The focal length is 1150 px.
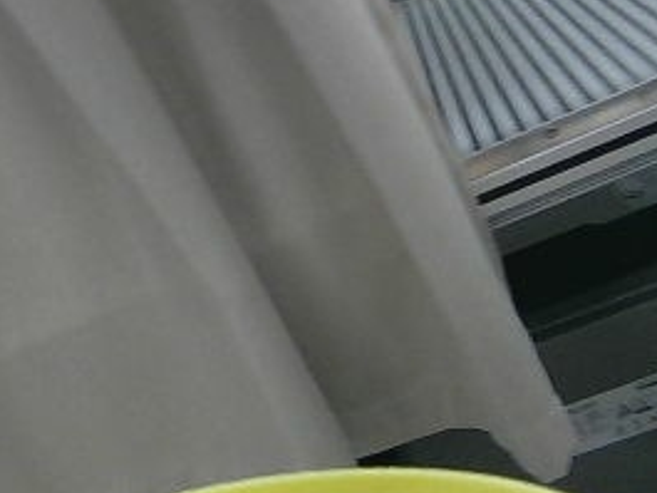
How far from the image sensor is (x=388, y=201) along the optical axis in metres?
0.89

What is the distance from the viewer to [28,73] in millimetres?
943

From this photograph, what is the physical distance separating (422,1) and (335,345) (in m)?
0.82

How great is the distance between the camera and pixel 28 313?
1003 millimetres

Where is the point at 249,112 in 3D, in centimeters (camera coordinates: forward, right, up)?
(94.3, -6.5, 11.0)

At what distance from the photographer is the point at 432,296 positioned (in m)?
0.94

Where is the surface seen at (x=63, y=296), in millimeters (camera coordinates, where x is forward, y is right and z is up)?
(998, -231, -43)

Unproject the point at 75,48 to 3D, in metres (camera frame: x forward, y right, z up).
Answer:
(0.860, -0.193, 0.151)

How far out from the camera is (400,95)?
86.8 centimetres

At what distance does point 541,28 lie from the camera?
4.110 ft

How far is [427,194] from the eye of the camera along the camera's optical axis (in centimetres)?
88.6

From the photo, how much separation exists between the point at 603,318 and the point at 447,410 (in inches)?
13.10

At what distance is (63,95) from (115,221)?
0.12 meters

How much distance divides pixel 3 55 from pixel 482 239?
0.42 m

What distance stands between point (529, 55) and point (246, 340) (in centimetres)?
45.0

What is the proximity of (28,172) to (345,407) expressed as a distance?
0.34 meters

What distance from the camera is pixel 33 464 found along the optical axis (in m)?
1.04

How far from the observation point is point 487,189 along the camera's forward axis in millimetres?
984
